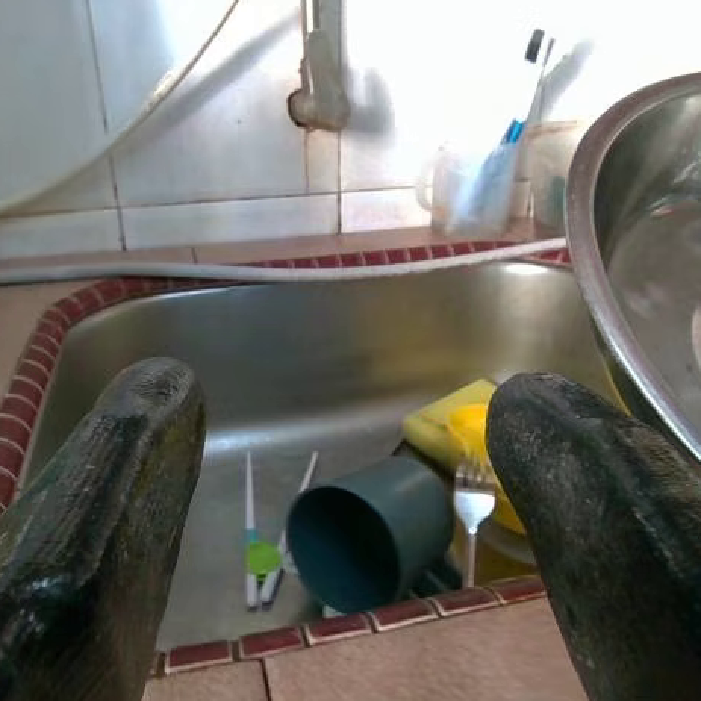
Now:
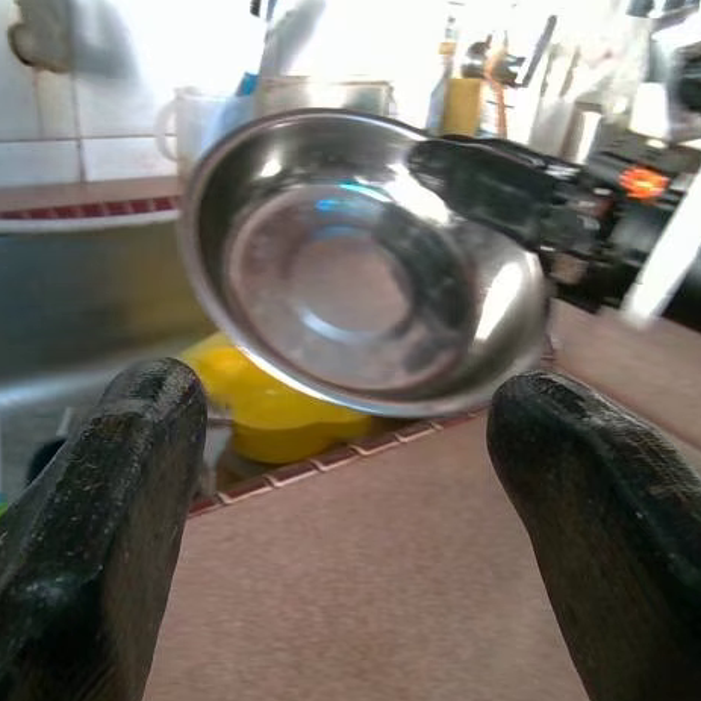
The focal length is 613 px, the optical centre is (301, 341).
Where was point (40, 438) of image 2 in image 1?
[288, 481]
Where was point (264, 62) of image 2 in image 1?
[531, 109]
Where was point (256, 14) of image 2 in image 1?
[532, 59]
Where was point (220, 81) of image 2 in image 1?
[483, 130]
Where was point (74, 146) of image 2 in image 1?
[335, 199]
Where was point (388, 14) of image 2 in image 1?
[674, 47]
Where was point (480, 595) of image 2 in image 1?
out of view
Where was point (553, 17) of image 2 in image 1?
out of view
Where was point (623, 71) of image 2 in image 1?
out of view
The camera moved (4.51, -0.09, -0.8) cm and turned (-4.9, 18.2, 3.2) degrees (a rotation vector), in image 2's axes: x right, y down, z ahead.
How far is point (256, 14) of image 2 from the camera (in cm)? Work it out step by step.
Match in image 1: (532, 59)
Lens distortion: small
Corrected for the turn = (532, 59) rotated by (4.9, -18.2, -3.2) degrees = (316, 5)
Shift in x = 316 − 256 = 60 px
Pixels from centre = 316 − 301 = 15 px
Depth = (focal length × move right − pixels from centre × move ahead) ÷ shift = (613 × 4.51 − 15 × (-0.8)) ÷ 60 = (2764.63 − (-12)) ÷ 60 = 2776.63 ÷ 60 = 46.3 cm
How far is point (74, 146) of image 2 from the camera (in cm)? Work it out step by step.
Match in image 1: (335, 199)
Lens distortion: small
Corrected for the turn = (335, 199) rotated by (4.9, -18.2, -3.2) degrees = (125, 140)
Shift in x = 125 − 74 = 51 px
Pixels from centre = 125 − 301 = -176 px
Depth = (focal length × move right − pixels from centre × move ahead) ÷ shift = (613 × 4.51 − (-176) × (-0.8)) ÷ 51 = (2764.63 − 140.8) ÷ 51 = 2623.83 ÷ 51 = 51.4 cm
